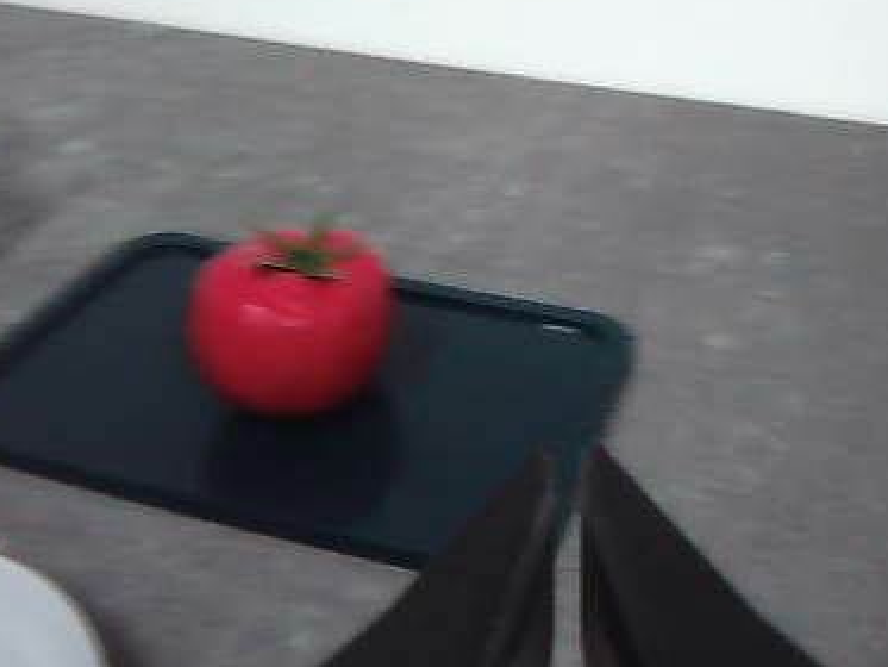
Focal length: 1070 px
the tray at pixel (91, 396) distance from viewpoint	17.7 in
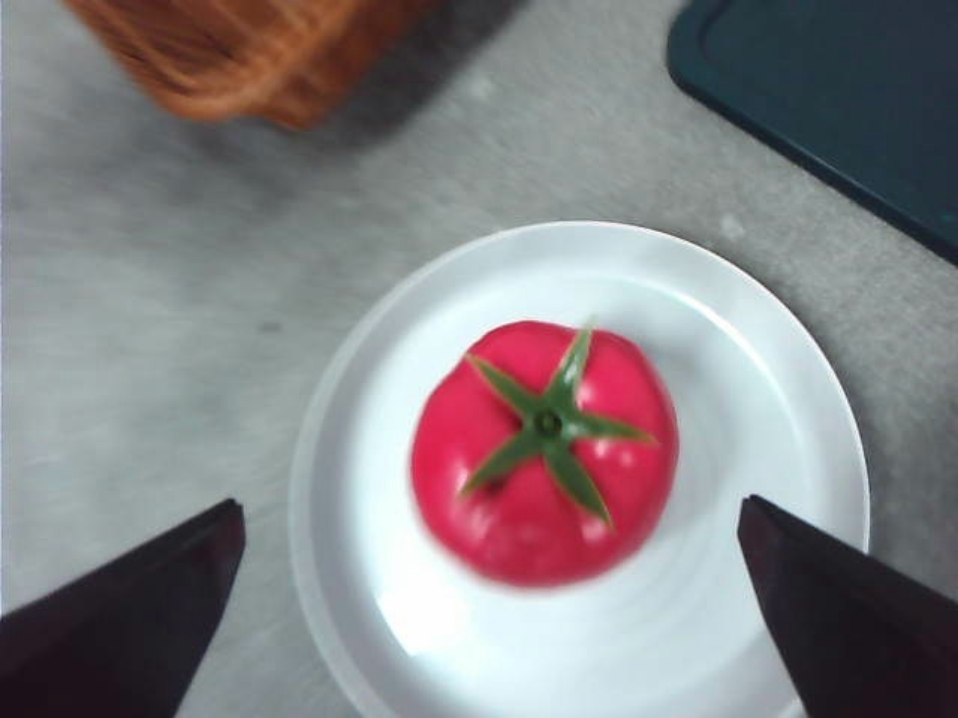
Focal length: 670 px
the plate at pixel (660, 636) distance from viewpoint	8.5 in
